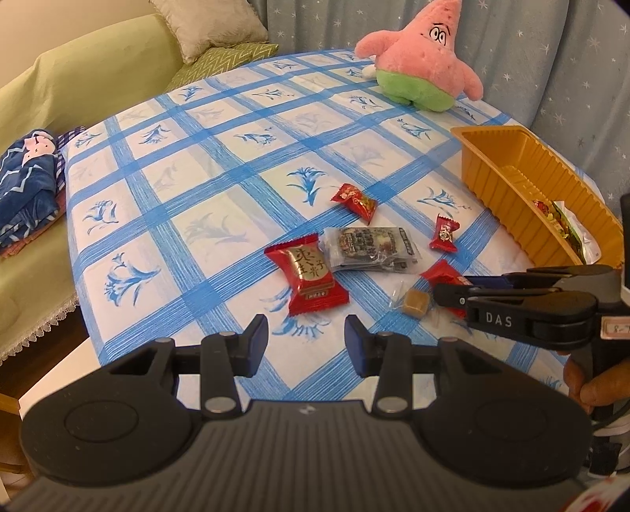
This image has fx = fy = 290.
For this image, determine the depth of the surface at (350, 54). 69.0 cm
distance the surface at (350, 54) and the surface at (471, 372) 85.3 cm
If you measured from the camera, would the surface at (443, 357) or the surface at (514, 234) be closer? the surface at (443, 357)
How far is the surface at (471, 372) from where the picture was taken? 7.4 cm
